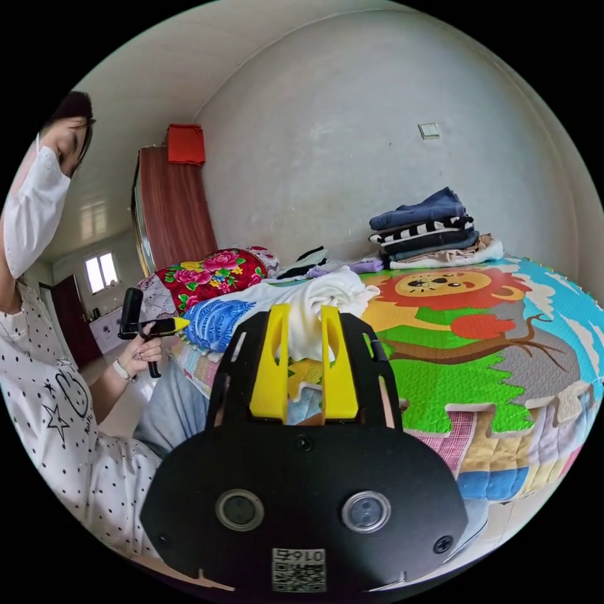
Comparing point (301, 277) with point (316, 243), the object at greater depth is point (316, 243).
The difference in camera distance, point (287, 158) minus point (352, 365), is 115 cm.
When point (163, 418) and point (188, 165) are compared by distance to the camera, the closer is point (163, 418).
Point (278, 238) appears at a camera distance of 162 cm.
